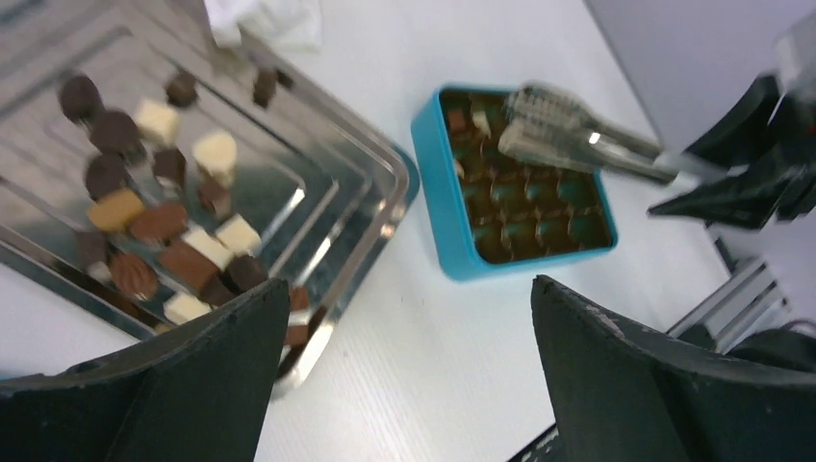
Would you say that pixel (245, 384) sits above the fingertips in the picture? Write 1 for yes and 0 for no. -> 0.
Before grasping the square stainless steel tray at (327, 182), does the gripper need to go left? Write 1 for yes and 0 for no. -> 1
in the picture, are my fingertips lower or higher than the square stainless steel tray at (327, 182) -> The fingertips are lower in the picture.
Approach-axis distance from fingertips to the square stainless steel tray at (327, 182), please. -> 7.7 in along the approach axis.
